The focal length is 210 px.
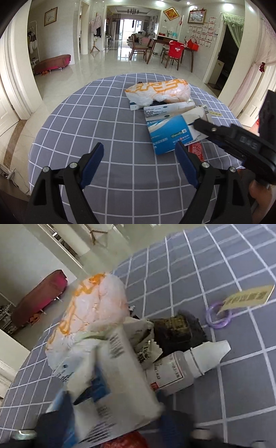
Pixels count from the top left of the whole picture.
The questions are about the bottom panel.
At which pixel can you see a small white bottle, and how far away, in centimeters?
(186,362), 12.2 centimeters

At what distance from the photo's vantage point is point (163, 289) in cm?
20.2

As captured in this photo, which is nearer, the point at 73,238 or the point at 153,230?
the point at 153,230

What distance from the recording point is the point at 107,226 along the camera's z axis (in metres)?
3.853

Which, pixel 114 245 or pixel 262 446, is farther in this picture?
pixel 114 245

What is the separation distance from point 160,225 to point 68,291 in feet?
5.252

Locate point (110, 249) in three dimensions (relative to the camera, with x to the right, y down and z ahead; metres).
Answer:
(-0.394, -1.327, 2.980)

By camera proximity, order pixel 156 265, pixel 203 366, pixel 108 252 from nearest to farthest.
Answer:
pixel 203 366, pixel 156 265, pixel 108 252

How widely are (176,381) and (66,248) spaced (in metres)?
4.178

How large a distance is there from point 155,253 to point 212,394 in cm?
21.1

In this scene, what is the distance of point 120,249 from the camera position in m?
2.668

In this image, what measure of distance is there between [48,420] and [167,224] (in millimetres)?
2688

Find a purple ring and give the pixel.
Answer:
(228, 320)

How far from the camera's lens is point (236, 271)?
15.4 cm

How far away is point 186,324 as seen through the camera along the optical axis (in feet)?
0.461

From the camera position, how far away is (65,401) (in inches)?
4.15

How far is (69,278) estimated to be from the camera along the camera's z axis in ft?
9.804

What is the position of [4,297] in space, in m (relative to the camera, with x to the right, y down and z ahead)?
(-2.262, -0.693, 3.013)

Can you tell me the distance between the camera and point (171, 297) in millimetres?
187
